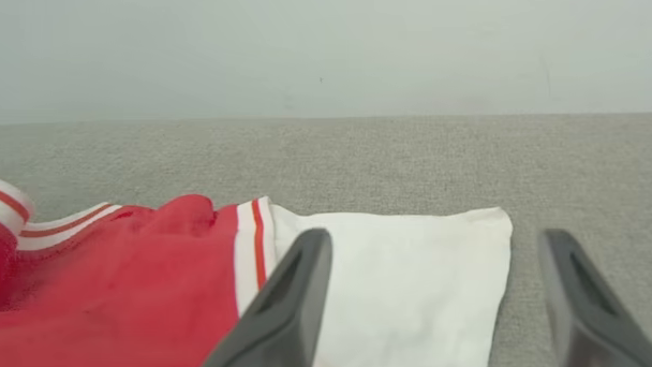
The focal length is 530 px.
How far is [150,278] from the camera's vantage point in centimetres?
23.1

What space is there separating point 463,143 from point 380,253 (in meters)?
0.14

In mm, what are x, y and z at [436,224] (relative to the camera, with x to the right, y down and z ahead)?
(55, 20, 256)

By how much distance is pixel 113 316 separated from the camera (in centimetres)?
20.1

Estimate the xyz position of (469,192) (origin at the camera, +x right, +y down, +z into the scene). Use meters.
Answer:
(0.081, 0.005, 0.287)

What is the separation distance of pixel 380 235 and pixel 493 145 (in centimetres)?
13.0

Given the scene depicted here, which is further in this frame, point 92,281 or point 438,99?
point 438,99

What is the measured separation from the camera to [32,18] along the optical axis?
0.59 m

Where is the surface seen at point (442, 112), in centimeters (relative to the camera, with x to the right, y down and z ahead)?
(12.5, -7.8, 55.8)

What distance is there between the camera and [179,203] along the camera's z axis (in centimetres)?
27.4

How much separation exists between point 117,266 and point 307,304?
178mm

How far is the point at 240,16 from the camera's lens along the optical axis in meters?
0.55

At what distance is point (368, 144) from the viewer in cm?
35.6

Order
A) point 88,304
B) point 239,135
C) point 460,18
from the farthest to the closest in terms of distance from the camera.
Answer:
point 460,18 → point 239,135 → point 88,304

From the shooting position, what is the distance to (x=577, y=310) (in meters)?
0.08

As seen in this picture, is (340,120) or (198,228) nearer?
(198,228)

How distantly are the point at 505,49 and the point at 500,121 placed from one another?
0.558 feet

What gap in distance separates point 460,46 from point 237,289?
0.39 m

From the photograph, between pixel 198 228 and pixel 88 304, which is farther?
pixel 198 228

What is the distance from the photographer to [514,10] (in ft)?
1.61

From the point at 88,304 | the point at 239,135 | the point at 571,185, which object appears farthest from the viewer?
the point at 239,135

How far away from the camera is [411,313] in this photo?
20.5 centimetres

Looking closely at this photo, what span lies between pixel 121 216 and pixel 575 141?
27.6 cm
